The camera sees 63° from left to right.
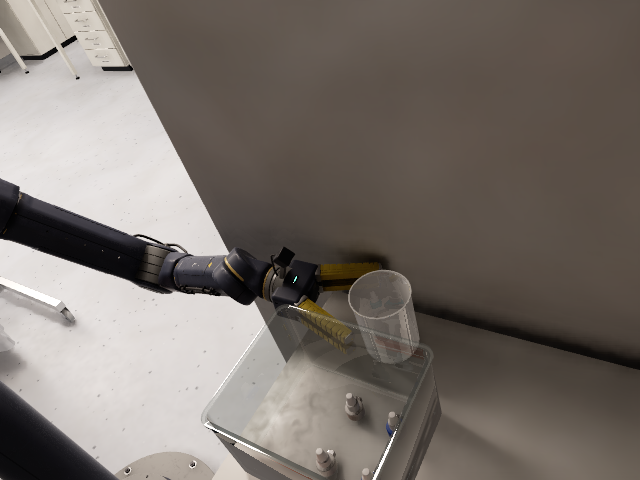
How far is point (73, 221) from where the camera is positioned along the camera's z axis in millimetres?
1033

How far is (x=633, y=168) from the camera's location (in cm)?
54.8

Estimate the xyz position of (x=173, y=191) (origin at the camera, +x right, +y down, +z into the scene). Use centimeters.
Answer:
(-90.1, -29.8, 318.9)

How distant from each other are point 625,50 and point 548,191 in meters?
0.185

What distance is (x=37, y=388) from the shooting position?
7.438 ft

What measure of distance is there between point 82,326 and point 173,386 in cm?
70.7

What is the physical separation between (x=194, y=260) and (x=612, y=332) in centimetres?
72.8

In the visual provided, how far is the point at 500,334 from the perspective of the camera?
0.818 metres

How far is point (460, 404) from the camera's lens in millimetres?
751

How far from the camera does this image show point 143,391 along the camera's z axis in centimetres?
210.4

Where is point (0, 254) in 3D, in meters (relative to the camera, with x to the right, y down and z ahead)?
(-1.953, 0.089, 3.169)

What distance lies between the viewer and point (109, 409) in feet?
6.827

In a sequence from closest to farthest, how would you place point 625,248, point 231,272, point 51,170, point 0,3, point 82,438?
1. point 625,248
2. point 231,272
3. point 82,438
4. point 51,170
5. point 0,3

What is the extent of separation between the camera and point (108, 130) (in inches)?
162.69

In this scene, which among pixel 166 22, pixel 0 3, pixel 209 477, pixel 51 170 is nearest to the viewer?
pixel 166 22

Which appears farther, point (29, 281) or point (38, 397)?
point (29, 281)

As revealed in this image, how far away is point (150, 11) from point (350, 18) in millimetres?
324

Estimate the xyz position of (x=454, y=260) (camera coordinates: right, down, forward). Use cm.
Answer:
(20.4, 3.1, 78.6)

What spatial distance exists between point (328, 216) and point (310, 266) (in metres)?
0.090

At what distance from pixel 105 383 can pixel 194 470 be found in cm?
67.9

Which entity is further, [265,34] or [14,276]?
[14,276]

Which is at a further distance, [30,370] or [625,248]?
[30,370]

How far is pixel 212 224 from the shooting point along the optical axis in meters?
2.829
